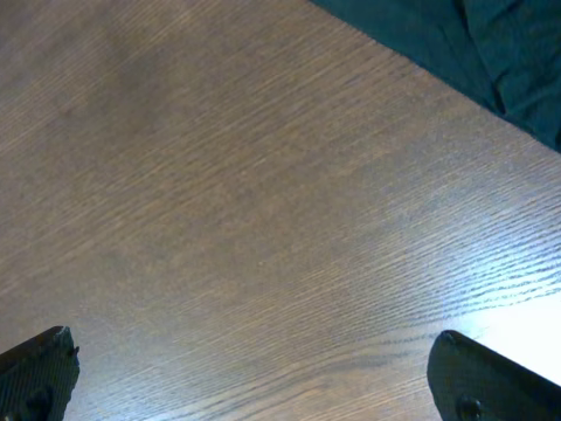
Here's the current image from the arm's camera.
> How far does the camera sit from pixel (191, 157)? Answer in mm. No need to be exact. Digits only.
268
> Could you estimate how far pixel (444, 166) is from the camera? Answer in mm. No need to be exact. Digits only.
254
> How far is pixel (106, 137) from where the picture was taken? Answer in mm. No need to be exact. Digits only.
272
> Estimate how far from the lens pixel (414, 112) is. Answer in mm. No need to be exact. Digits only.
251
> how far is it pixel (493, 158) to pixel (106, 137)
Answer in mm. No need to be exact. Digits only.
266
